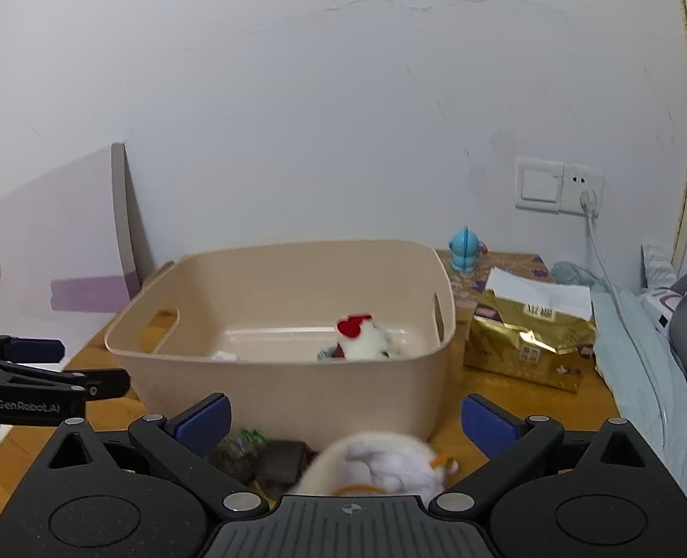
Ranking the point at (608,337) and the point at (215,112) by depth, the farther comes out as the point at (215,112).
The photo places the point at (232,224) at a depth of 71.1cm.
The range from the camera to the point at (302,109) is 58.1cm.
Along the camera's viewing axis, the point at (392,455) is 22.7cm out.
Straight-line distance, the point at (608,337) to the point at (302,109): 58.7cm.
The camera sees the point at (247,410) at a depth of 25.4cm.
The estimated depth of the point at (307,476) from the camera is 22.3cm.
